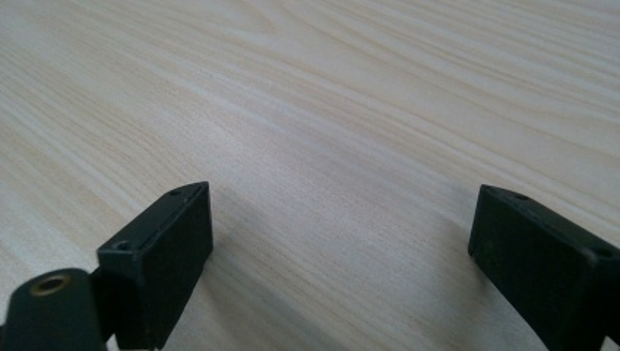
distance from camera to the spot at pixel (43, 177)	12.1 centimetres
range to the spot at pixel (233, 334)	10.0 centimetres
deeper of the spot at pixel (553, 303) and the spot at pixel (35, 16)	the spot at pixel (35, 16)
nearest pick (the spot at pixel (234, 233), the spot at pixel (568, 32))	the spot at pixel (234, 233)
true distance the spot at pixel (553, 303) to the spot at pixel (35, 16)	24.4 centimetres
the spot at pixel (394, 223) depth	11.4 centimetres
